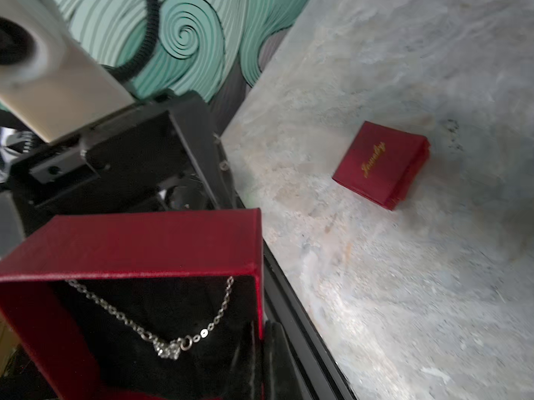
The small red box seen at (383,160) appears at a camera distance of 31 cm.
A gripper closing on the small red box seen at (383,160) needs an opening of about 8 cm.
